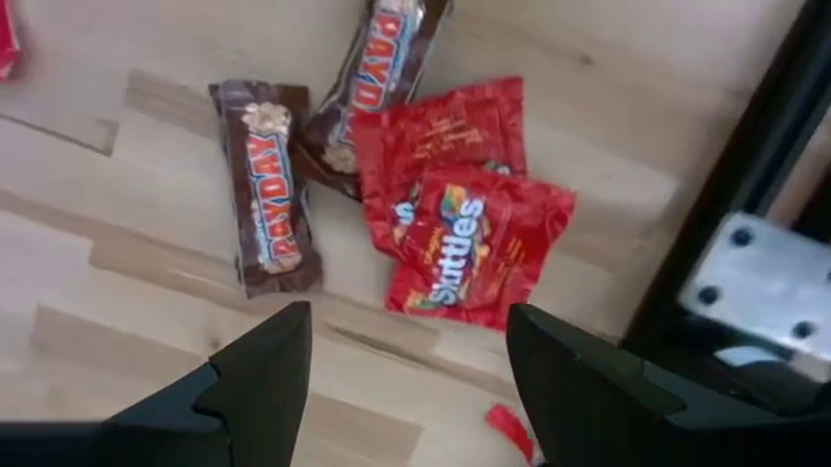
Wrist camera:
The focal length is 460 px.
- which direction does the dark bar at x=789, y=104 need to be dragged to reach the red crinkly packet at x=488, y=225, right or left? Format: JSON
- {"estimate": "left"}
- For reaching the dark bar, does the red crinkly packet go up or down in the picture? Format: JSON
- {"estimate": "up"}
